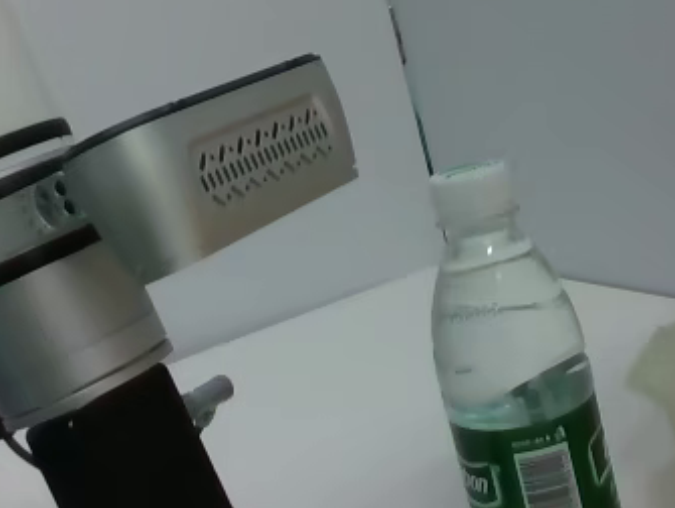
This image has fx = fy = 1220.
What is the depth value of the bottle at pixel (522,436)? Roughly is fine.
approx. 0.47 metres

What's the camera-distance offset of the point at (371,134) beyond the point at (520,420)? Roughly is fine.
approx. 0.57 metres

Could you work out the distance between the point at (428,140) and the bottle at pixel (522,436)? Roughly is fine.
approx. 0.60 metres

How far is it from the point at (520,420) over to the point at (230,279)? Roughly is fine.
approx. 0.56 metres

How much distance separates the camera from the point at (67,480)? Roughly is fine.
approx. 0.40 metres

